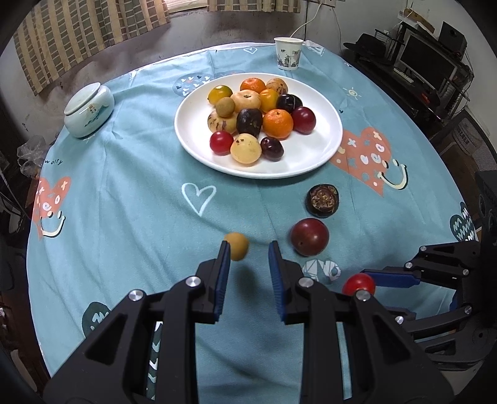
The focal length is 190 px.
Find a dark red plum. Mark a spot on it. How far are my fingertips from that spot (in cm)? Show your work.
Where the fingertips would meet: at (248, 246), depth ≈ 13.1 cm
Dark red plum: at (309, 237), depth ≈ 17.5 cm
Forward = object depth - fingertip depth = 17.5 - 13.1 = 4.4 cm
Right of the fingertips ≈ 5.9 cm
Down from the fingertips ≈ 0.4 cm
Total distance = √(forward² + right² + down²) = √(4.4² + 5.9² + 0.4²) = 7.4 cm
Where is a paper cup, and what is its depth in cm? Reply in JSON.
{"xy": [288, 52], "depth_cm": 35.0}
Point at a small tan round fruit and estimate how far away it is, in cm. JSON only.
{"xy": [238, 245], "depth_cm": 16.3}
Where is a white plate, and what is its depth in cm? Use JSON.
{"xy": [310, 165], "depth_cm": 21.4}
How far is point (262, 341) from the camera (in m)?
0.151
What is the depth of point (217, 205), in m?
0.220
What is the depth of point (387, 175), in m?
0.247
